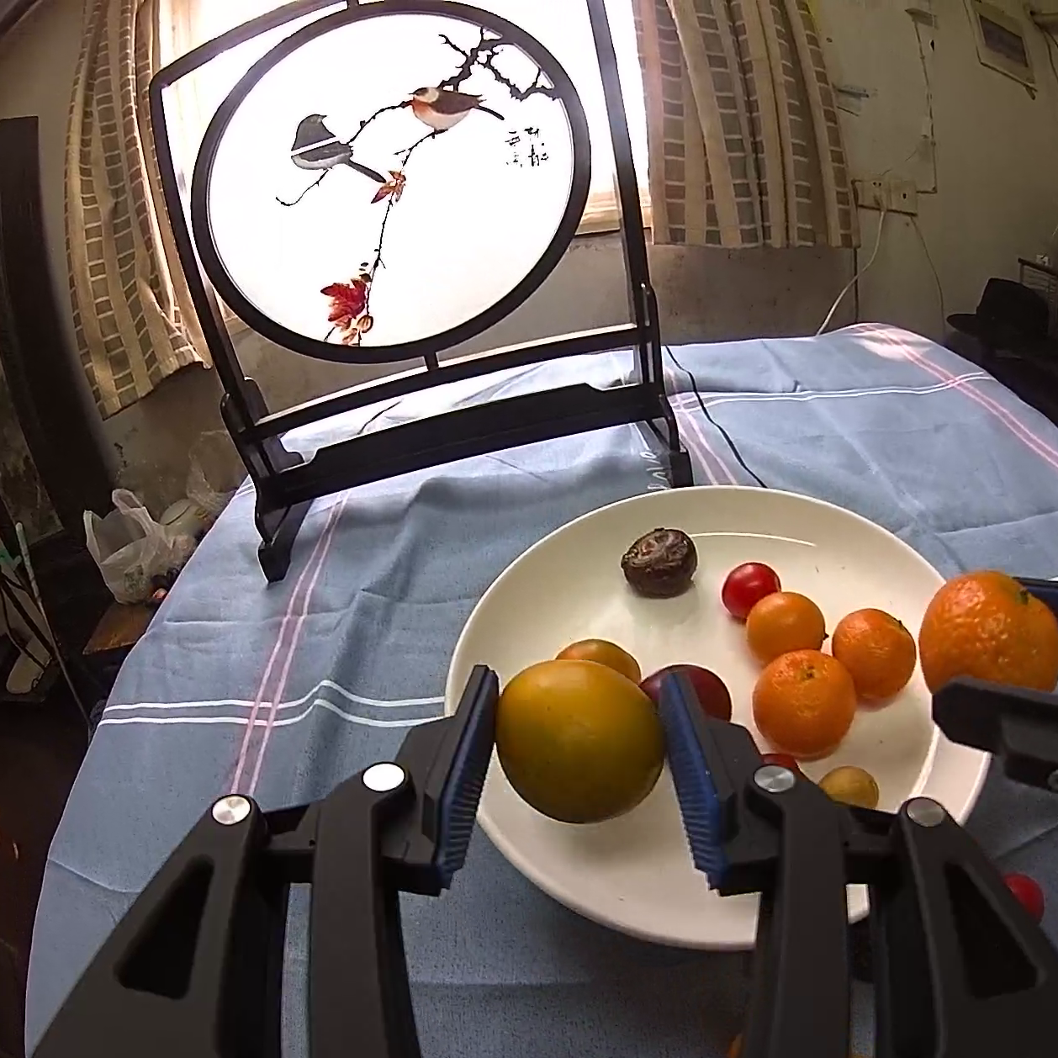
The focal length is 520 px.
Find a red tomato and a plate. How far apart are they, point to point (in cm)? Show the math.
Red tomato: at (750, 582), depth ≈ 25.3 cm
Plate: at (628, 875), depth ≈ 16.9 cm
Difference across the image ≈ 12.7 cm
Depth difference = 25.3 - 16.9 = 8.4 cm
Total distance = √(difference across the image² + depth difference²) = √(12.7² + 8.4²) = 15.2 cm
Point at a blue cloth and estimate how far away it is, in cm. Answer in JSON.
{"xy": [867, 419], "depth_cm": 43.0}
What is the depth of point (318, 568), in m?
0.36
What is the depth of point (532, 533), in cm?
36.8
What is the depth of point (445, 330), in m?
0.36
